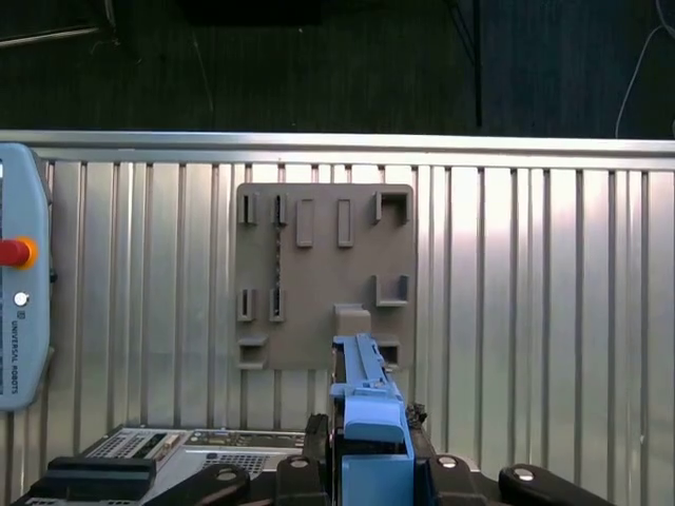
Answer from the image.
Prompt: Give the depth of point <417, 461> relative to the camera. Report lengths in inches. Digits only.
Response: 4.7

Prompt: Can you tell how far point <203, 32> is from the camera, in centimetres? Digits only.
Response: 132.6

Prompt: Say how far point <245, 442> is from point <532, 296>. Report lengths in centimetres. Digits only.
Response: 36.9

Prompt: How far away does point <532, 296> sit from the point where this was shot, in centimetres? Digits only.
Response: 49.6

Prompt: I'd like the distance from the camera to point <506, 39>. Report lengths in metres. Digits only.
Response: 1.329

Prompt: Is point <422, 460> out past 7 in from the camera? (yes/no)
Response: no

